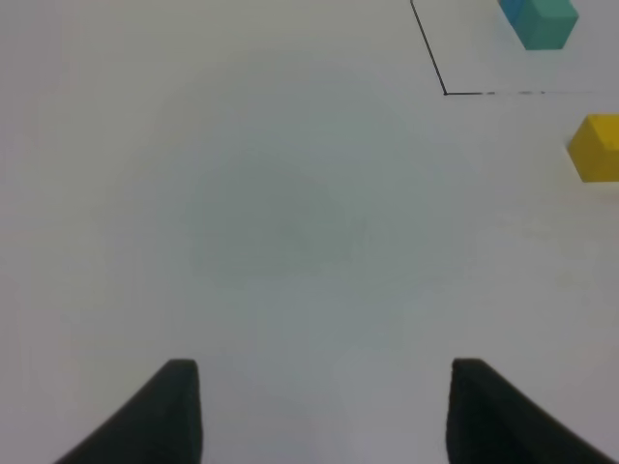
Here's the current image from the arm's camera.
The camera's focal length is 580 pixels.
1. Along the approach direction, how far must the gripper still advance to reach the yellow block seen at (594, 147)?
About 0.357 metres.
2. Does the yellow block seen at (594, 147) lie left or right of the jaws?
Right.
